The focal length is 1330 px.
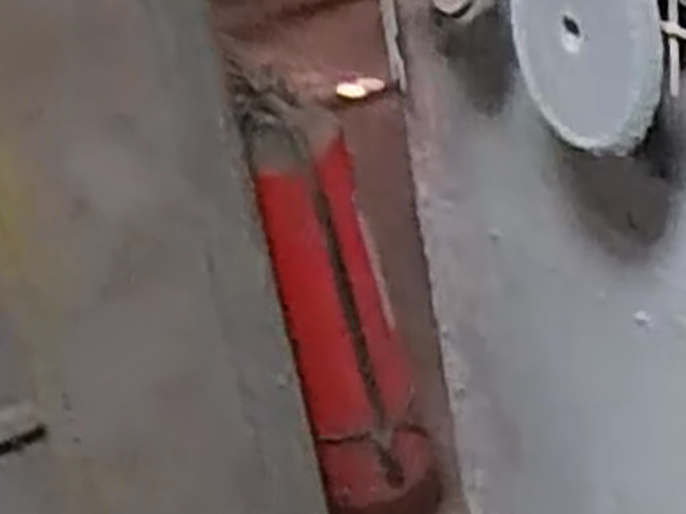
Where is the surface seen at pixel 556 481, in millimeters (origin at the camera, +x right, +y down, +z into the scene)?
(148, 157, 922)

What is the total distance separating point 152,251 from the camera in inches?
55.01

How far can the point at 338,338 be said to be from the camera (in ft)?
5.331

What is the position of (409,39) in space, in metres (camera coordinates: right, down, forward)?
(0.043, -0.141, 0.867)

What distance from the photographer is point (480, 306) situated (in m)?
0.916

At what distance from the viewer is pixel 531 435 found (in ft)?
3.050

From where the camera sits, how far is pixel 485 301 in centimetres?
90.8

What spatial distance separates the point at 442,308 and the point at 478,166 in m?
0.134

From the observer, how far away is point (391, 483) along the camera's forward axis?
1.701 meters

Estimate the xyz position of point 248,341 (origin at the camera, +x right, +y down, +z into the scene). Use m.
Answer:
(-0.099, 0.092, 1.507)

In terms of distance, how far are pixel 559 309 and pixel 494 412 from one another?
0.150 metres

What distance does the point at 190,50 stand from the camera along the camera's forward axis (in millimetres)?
1389

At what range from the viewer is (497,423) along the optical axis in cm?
96.1

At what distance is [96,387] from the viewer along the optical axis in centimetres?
143.1

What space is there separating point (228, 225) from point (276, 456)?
0.959ft
